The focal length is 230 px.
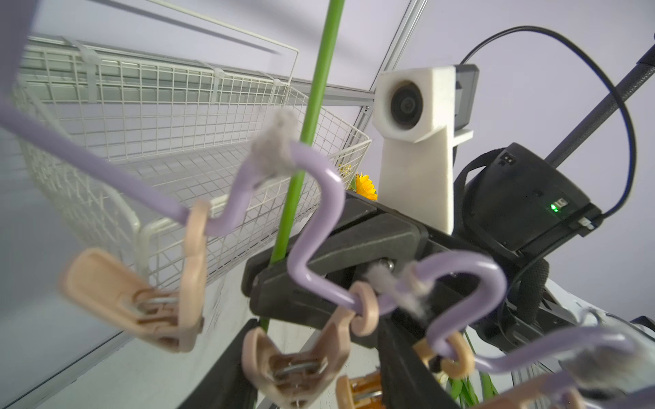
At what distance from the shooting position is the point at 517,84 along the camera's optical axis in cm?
53.8

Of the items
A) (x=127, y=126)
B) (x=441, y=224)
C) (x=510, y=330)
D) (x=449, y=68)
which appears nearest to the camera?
(x=449, y=68)

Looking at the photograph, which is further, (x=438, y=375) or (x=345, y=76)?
(x=345, y=76)

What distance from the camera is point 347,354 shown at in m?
0.079

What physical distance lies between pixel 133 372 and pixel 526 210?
513mm

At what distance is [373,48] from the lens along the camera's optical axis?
1.822 feet

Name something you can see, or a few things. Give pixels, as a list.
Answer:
- peach clothespin [293,365]

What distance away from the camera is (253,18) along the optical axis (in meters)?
0.264

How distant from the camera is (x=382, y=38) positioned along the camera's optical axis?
563mm

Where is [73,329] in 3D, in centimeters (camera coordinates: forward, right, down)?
(30.4, -33.0, 15.9)

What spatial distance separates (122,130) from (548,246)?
0.362 metres

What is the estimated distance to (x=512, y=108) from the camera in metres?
0.555

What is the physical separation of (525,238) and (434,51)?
1.998 ft

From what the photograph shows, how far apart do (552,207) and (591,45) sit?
59.4cm

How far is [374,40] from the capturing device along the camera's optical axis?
21.09 inches

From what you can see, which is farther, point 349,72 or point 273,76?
point 349,72

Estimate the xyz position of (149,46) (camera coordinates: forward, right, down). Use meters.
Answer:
(0.201, -0.152, -0.127)

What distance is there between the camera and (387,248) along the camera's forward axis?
0.349 feet
